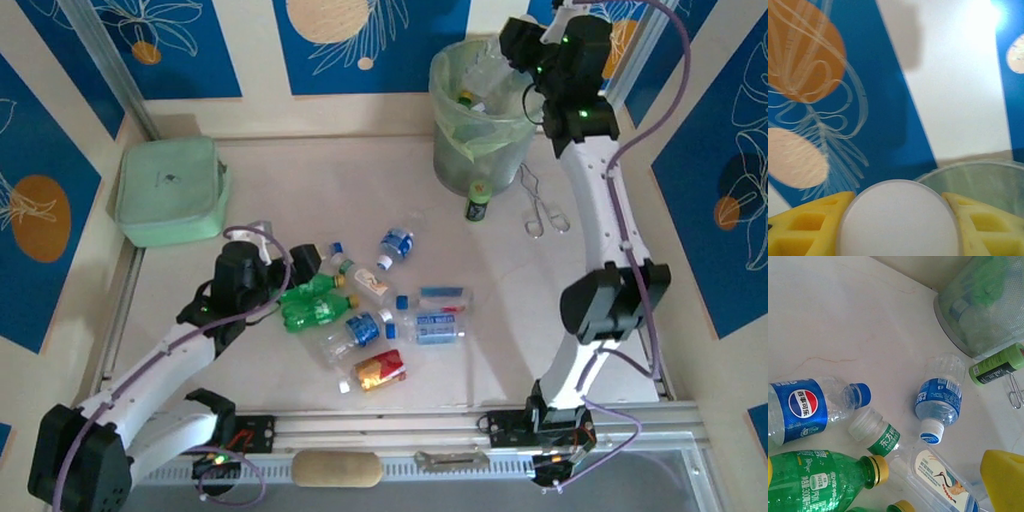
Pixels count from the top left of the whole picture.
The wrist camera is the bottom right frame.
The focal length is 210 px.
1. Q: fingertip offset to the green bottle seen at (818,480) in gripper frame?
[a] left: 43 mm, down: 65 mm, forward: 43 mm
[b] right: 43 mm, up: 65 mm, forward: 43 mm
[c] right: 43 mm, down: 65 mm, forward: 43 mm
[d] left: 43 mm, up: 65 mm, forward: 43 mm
[a]
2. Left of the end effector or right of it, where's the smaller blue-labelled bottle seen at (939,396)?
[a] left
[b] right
[b]
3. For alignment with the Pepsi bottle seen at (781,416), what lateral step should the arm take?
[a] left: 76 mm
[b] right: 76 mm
[a]
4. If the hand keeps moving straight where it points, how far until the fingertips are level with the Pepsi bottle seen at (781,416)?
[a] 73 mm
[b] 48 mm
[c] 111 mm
[a]
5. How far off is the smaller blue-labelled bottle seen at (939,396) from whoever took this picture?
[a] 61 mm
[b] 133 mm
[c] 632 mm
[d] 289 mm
[d]
